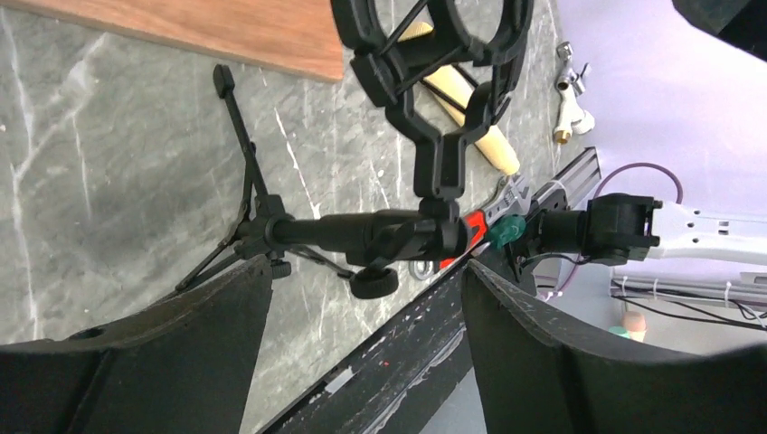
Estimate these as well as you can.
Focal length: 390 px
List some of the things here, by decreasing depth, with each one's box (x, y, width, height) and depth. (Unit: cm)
- red adjustable wrench: [409, 174, 123, 106]; 51.8 cm
- wooden rolling pin: [401, 22, 119, 153]; 47.1 cm
- wooden board: [0, 0, 343, 81]; 30.6 cm
- black tripod stand: [176, 0, 357, 299]; 16.5 cm

